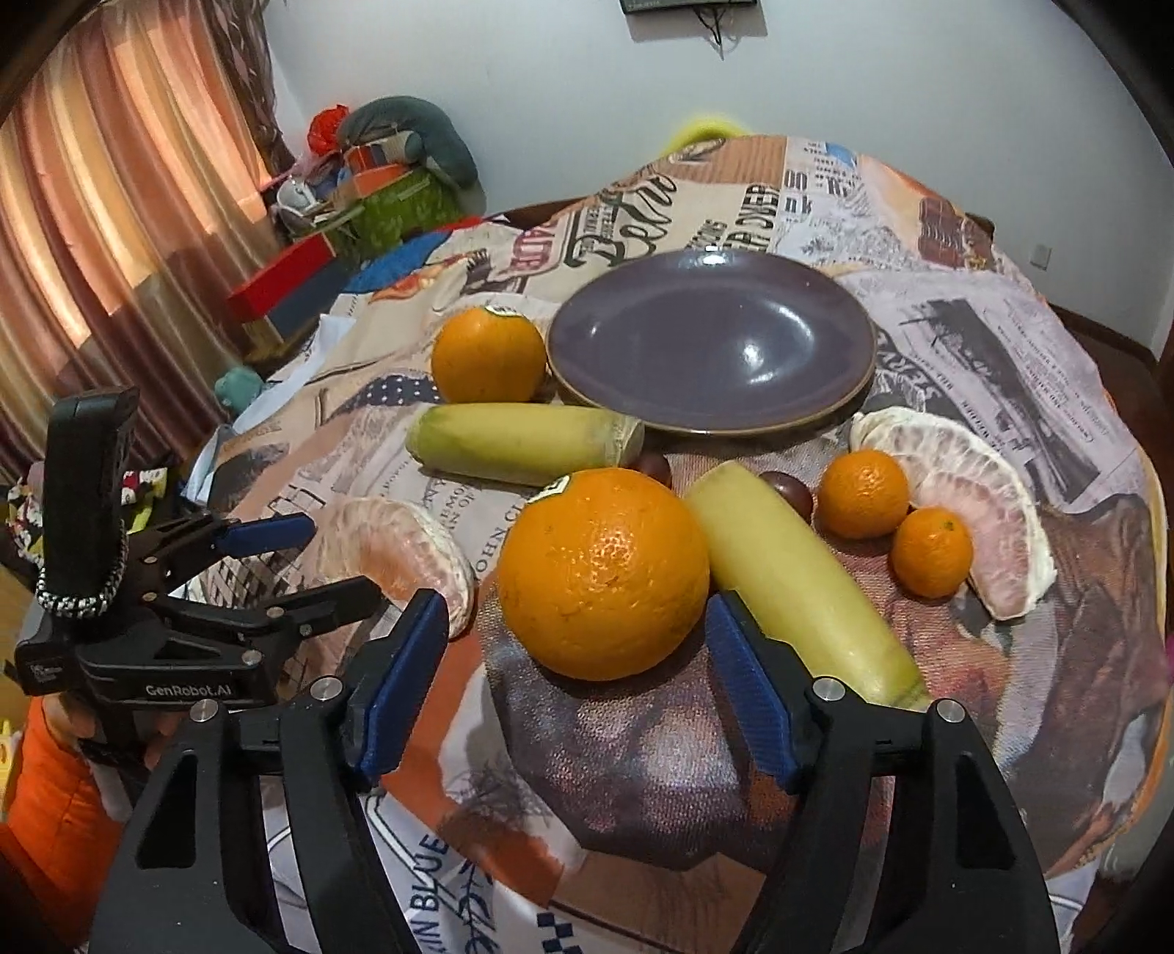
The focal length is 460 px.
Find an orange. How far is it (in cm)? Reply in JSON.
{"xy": [605, 561], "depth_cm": 11.6}
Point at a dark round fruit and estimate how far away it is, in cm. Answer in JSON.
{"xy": [658, 461], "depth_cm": 18.1}
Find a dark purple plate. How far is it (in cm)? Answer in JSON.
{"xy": [690, 343], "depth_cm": 25.2}
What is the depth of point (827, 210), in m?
0.38
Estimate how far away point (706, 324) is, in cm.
26.0
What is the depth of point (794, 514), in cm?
13.3
